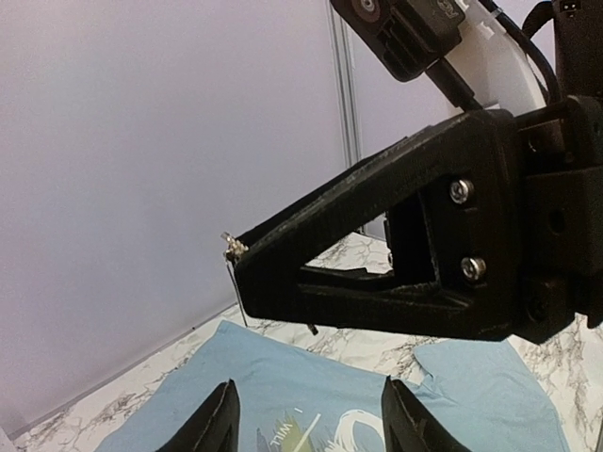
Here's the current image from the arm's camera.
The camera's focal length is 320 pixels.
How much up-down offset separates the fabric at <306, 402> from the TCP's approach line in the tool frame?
Down by 31.8 cm

